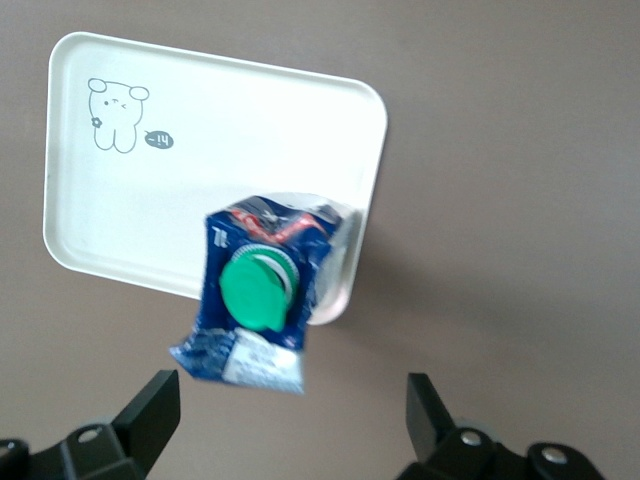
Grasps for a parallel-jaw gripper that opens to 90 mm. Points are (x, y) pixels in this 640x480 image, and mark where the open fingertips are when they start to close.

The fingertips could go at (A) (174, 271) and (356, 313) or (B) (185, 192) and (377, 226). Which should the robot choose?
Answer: A

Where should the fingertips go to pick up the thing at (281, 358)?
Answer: [[189, 280], [340, 311]]

